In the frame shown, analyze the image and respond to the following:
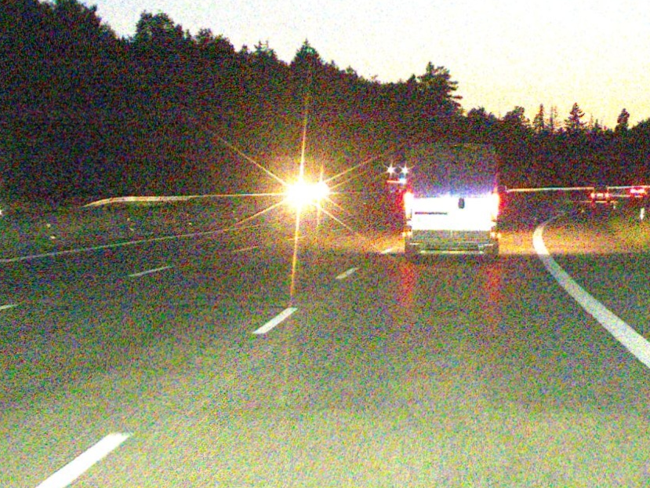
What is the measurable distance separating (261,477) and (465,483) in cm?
114

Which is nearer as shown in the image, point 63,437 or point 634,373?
point 63,437

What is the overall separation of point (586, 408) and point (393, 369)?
13.8ft

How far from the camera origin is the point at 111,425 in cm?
1748

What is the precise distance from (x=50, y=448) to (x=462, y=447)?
2485 mm

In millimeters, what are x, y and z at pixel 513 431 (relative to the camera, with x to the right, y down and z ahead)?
(1217, 1205, 17297)

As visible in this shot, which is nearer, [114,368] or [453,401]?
[453,401]

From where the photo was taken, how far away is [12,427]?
17.3 metres

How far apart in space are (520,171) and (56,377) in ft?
112

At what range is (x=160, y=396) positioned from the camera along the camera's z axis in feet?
65.4

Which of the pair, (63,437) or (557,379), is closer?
(63,437)

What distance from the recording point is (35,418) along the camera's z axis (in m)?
18.1

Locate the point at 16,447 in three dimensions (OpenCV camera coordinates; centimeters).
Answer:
(-185, 121, 1623)

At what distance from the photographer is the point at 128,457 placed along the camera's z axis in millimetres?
15592

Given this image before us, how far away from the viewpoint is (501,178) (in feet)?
181

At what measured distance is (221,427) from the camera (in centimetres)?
1763

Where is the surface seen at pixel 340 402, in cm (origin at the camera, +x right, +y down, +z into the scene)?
(12, 114, 1946)

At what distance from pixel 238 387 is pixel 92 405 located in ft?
6.79

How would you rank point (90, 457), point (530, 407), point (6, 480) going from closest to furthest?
point (6, 480) → point (90, 457) → point (530, 407)

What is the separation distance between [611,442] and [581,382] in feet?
15.9

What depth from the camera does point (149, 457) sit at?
15693 mm

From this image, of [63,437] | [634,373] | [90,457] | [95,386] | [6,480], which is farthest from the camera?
[634,373]

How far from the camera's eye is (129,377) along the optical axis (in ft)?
71.9
